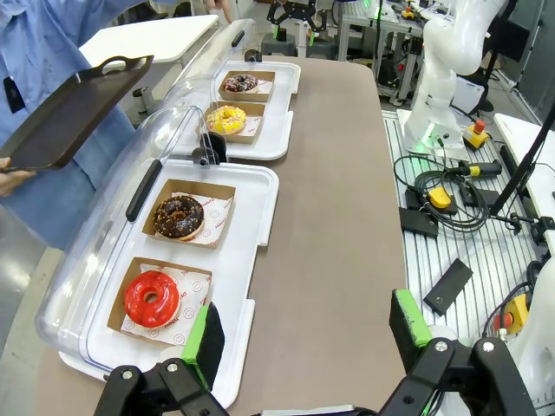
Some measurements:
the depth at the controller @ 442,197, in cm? approx. 75.9 centimetres
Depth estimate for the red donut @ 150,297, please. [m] approx. 0.452 metres
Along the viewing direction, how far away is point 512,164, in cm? approx. 89.6 centimetres
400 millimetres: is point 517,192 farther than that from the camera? yes
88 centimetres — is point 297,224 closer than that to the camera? yes
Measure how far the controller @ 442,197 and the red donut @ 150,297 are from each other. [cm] approx. 73.1 centimetres
